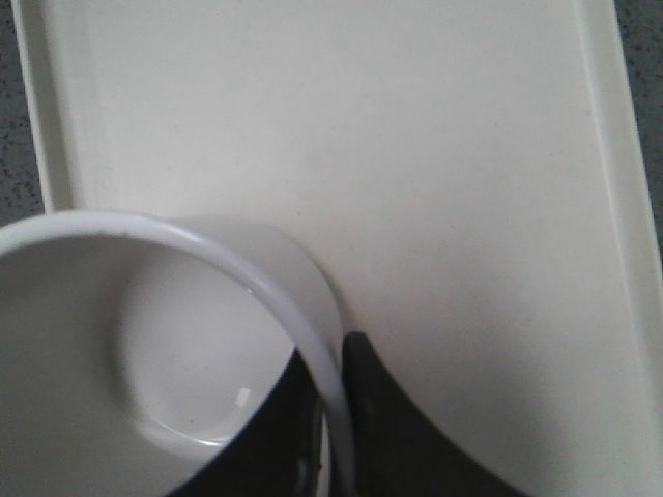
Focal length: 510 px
Operator: If I drew a straight line from the spot at pixel x=356, y=417 to the spot at pixel x=21, y=357, how long would it be?
Options: 40 cm | 10 cm | 79 cm | 20 cm
Robot: 10 cm
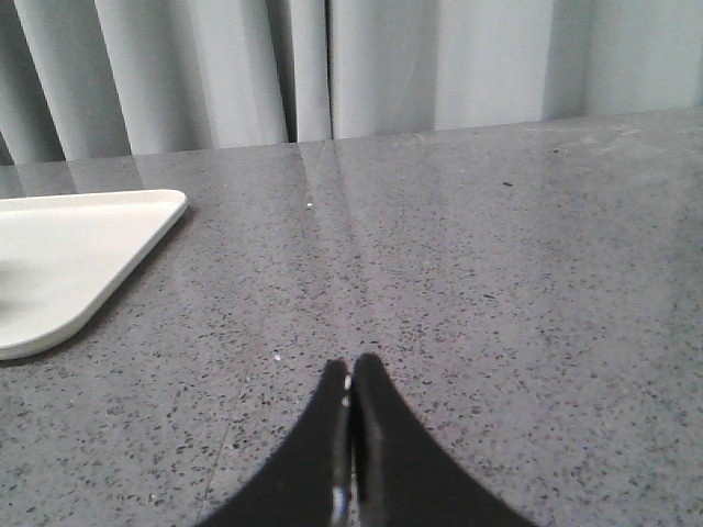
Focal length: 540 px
Operator: If I drew a straight line from the spot at pixel x=361, y=373 to the spot at pixel x=428, y=90, how long would it be?
Options: 31 cm | 17 cm | 58 cm
Robot: 58 cm
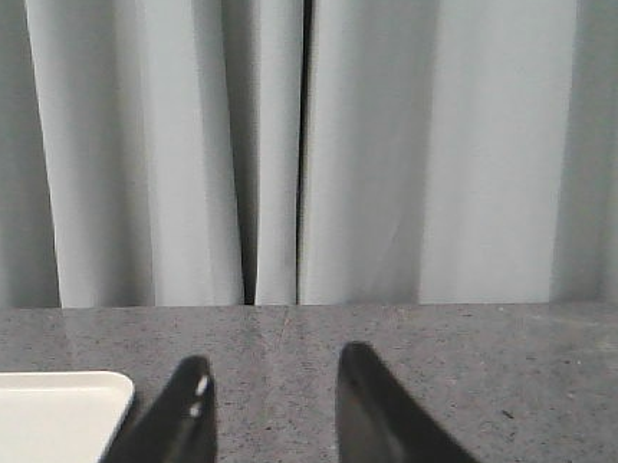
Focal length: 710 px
Operator: If I drew a straight line from the spot at pixel x=94, y=272 to the spot at pixel x=602, y=84, how long would it be?
Options: 51 cm | 30 cm
Robot: 51 cm
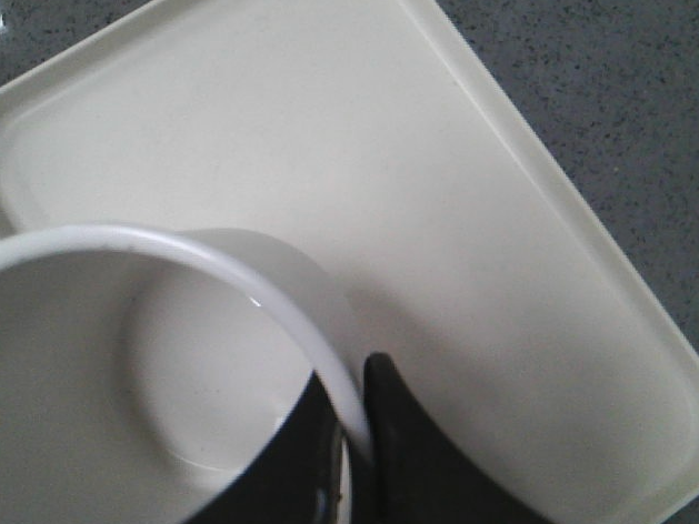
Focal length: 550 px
Operator: If I drew a straight line from the spot at pixel x=540, y=177 to the spot at pixel x=469, y=395, how long would it be?
Options: 33 cm | 19 cm | 10 cm
Robot: 10 cm
